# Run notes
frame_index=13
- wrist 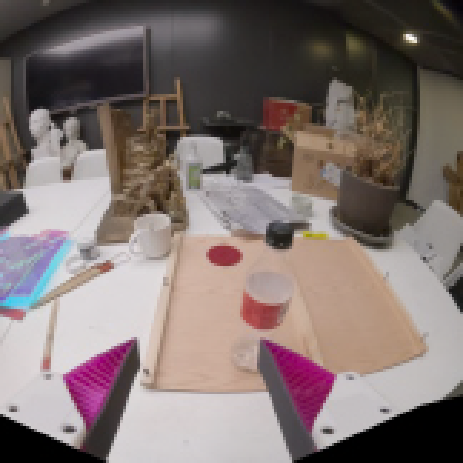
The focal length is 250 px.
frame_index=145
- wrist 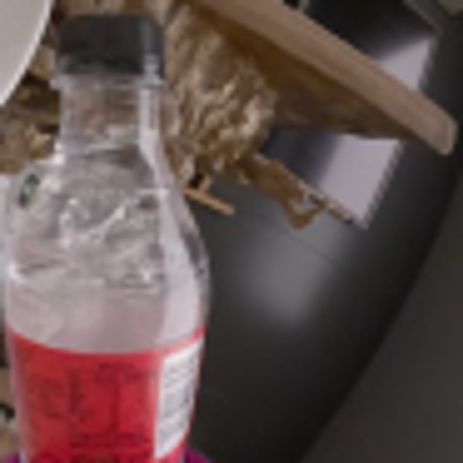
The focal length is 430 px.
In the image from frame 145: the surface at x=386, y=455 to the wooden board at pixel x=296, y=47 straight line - 247cm
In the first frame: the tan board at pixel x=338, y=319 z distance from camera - 46cm
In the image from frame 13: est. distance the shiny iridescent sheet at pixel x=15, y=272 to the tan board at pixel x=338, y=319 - 76cm
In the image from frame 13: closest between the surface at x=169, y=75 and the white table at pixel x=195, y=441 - the white table at pixel x=195, y=441
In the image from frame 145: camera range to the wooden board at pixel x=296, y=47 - 33cm
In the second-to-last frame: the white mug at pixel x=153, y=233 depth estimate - 55cm
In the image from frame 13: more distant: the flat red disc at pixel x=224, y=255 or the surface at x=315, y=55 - the surface at x=315, y=55
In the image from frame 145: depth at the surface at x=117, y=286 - 8cm
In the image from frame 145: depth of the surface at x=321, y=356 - 260cm
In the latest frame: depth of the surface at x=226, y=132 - 41cm
